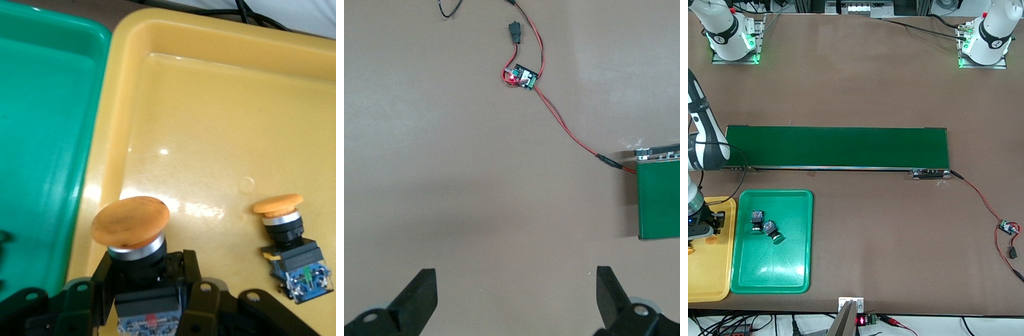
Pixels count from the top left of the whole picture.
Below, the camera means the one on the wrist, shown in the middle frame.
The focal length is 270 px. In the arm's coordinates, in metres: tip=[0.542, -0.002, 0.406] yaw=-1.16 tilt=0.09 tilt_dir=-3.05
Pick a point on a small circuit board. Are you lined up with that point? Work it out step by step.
Small circuit board: at (522, 75)
Spot straight below the gripper: (535, 166)
Error right in the image ≈ -0.023 m
Error up in the image ≈ 0.183 m
Image right, in the arm's axes = (cos(yaw), sin(yaw)) = (cos(-1.16), sin(-1.16)) = (0.399, -0.917)
Image up, in the arm's axes = (-sin(yaw), cos(yaw)) = (0.917, 0.399)
Move = error right * image right + error up * image up = -0.023 * (0.399, -0.917) + 0.183 * (0.917, 0.399) = (0.159, 0.094) m
New position = tip + move = (0.542, -0.002) + (0.159, 0.094) = (0.701, 0.092) m
Length of the move = sqrt(0.159^2 + 0.094^2) = 0.185 m
Lined up (within 0.02 m)? 0.185 >= 0.02, so no
